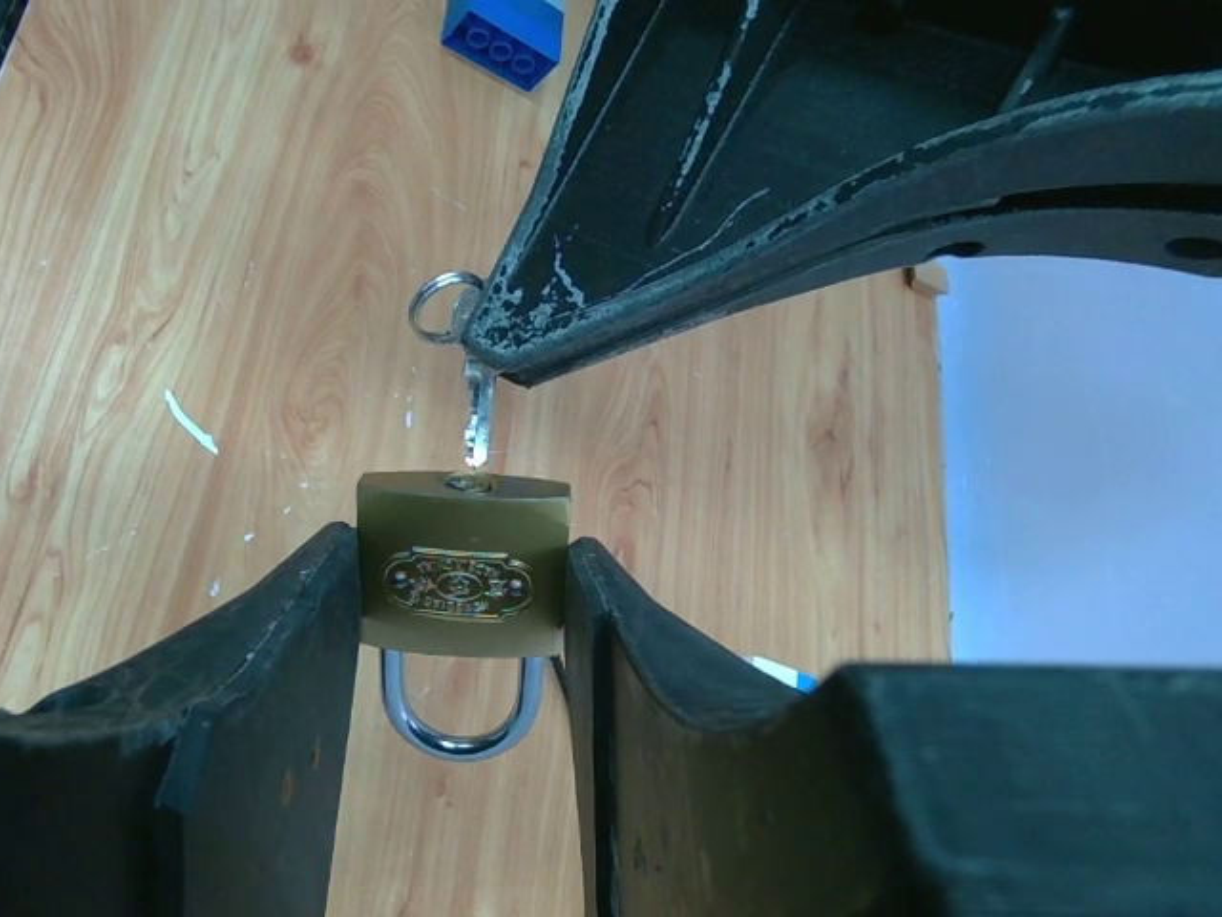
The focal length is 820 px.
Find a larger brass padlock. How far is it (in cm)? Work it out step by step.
Location: (466, 530)
Edges: (463, 472), (463, 656)
Span in the image = 656 - 472 = 184 px
True span ~ 3.2 cm
Depth = focal length * true span / span in the image = 820 * 3.2 / 184 = 14.3 cm
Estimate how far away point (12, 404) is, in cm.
31.6
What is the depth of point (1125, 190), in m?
0.110
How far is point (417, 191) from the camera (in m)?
0.445
